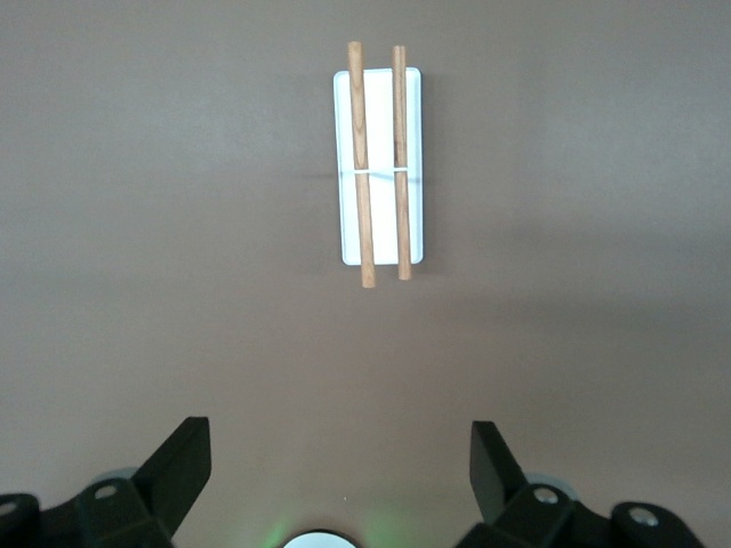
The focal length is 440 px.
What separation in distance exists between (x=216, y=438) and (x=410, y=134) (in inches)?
20.26

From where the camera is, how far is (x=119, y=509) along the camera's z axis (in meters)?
0.098

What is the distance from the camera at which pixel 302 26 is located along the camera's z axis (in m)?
0.528

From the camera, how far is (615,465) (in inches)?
24.93

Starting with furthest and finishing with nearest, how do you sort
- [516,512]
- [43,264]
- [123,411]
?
1. [123,411]
2. [43,264]
3. [516,512]

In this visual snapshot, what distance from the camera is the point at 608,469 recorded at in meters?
0.636

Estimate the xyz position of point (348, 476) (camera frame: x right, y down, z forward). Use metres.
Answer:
(-0.030, 0.296, 0.661)

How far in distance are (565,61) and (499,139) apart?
11.6cm

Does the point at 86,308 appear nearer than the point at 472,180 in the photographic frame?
No

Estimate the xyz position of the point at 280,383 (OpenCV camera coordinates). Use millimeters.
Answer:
(-127, 149, 632)

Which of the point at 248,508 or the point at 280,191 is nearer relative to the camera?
the point at 280,191

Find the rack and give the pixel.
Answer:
(377, 171)

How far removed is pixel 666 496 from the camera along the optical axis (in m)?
0.640

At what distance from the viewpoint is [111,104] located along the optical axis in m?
0.558

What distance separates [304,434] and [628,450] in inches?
18.38

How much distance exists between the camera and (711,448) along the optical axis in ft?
2.032

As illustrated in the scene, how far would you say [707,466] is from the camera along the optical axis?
0.626m

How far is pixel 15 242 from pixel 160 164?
0.240 metres
